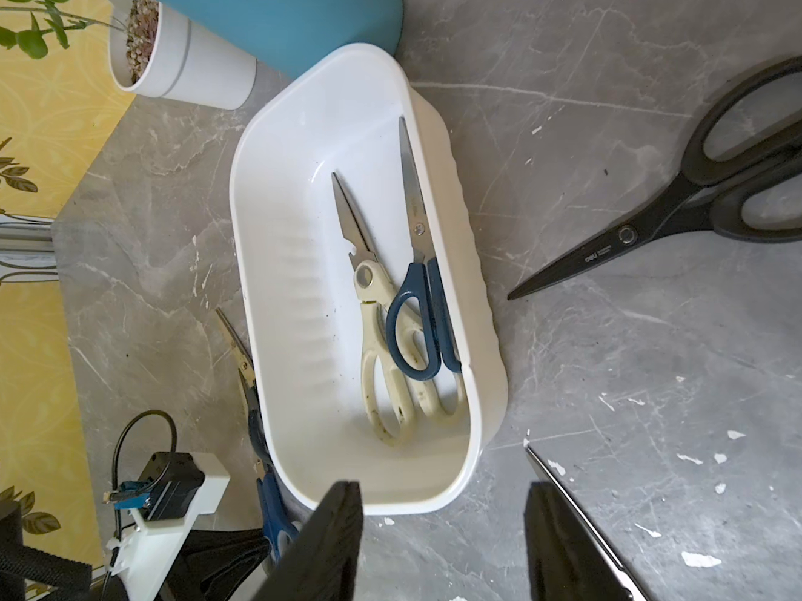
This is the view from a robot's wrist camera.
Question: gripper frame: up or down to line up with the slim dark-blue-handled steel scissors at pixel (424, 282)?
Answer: down

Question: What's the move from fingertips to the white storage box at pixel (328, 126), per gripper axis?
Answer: left 7.7 cm, up 4.3 cm, forward 24.5 cm

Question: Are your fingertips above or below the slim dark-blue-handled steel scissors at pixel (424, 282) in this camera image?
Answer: below

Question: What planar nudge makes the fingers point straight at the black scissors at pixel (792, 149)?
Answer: right 15.9 cm, up 5.2 cm

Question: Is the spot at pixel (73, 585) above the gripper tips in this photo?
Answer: no

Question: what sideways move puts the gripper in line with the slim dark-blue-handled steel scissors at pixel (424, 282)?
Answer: left 0.6 cm

